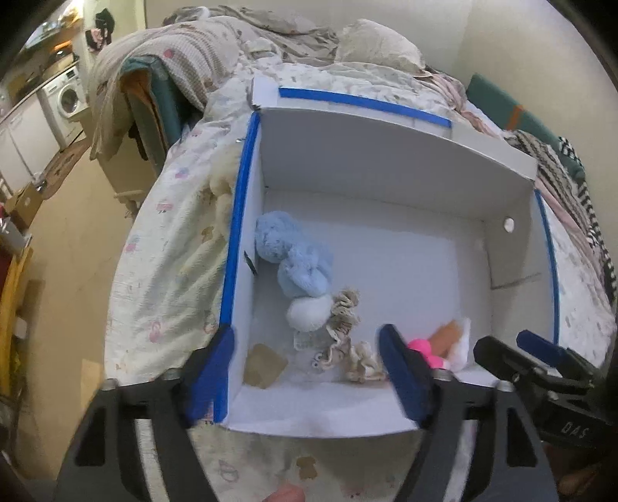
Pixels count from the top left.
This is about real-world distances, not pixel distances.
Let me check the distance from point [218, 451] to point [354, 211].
12.1 inches
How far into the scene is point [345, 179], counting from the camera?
9.7 inches
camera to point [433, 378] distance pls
2.7 inches
